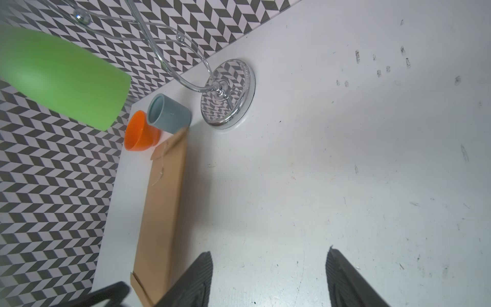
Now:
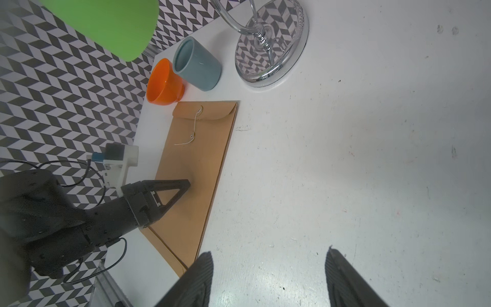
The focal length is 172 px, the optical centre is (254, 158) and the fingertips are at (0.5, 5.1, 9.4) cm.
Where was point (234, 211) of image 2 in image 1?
[209, 240]
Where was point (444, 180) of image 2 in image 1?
[354, 191]
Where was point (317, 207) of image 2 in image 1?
[274, 224]
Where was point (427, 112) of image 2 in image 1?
[338, 141]
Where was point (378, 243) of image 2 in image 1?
[318, 247]
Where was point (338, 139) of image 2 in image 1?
[283, 166]
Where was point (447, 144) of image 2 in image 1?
[352, 164]
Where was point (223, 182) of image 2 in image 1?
[199, 214]
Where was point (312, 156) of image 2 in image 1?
[266, 183]
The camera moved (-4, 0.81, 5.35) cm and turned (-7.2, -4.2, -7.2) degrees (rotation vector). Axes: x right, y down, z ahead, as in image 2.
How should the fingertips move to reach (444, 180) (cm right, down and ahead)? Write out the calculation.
In image 1: (354, 191)
Lens distortion: small
With the camera's turn undone = (354, 191) rotated by (7.2, 4.2, 7.2) degrees = (365, 183)
Shift in x = 365 - 444 = -79 px
Pixels from centre = 365 - 254 = 111 px
Depth = (focal length · move right - pixels from centre · move ahead) / shift = (172 · (-4) - 111 · 5.35) / (-79) = (-688 - 593.85) / (-79) = -1281.85 / (-79) = 16.2 cm
Right of the camera ≈ 18.0 cm
Down from the camera ≈ 1.9 cm
From the fingertips = (right, down, depth) - fingertips = (18.0, 1.9, 16.2) - (0.5, 5.1, 9.4) = (17.5, -3.2, 6.8) cm
Is that point where the fingertips would close? no
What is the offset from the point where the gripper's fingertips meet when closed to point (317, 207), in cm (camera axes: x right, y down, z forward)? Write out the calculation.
In image 1: (274, 224)
Lens distortion: small
With the camera's turn undone = (274, 224) rotated by (7.2, 4.2, 7.2) degrees = (279, 203)
Shift in x = 279 - 317 = -38 px
Pixels from centre = 279 - 254 = 25 px
Depth = (focal length · move right - pixels from centre · move ahead) / shift = (172 · (-4) - 25 · 5.35) / (-38) = (-688 - 133.75) / (-38) = -821.75 / (-38) = 21.6 cm
Right of the camera ≈ 8.0 cm
Down from the camera ≈ 5.6 cm
From the fingertips = (right, down, depth) - fingertips = (8.0, 5.6, 21.6) - (0.5, 5.1, 9.4) = (7.5, 0.5, 12.2) cm
Is that point where the fingertips would close? no
